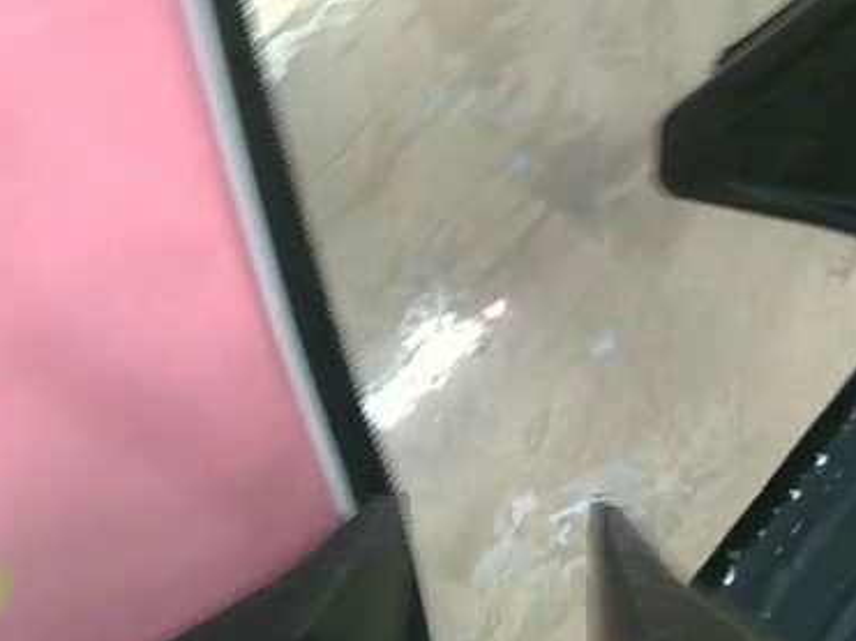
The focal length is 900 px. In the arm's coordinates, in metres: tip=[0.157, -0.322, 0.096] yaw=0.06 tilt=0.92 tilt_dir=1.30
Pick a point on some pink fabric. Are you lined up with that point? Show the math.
Pink fabric: at (56, 457)
Spot straight below the gripper: (377, 473)
Offset right in the picture ≈ -0.069 m
Offset up in the picture ≈ 0.008 m
Picture right, in the arm's axes = (cos(yaw), sin(yaw)) = (cos(0.06), sin(0.06)) = (0.998, 0.060)
Picture up, in the arm's axes = (-sin(yaw), cos(yaw)) = (-0.060, 0.998)
Move = offset right × picture right + offset up × picture up = -0.069 × (0.998, 0.060) + 0.008 × (-0.060, 0.998) = (-0.069, 0.004) m
New position = tip + move = (0.157, -0.322) + (-0.069, 0.004) = (0.088, -0.318) m
Length of the move = √((-0.069)² + 0.004²) = 0.069 m
Lined up (within 0.02 m)? 0.069 ≥ 0.02, so no
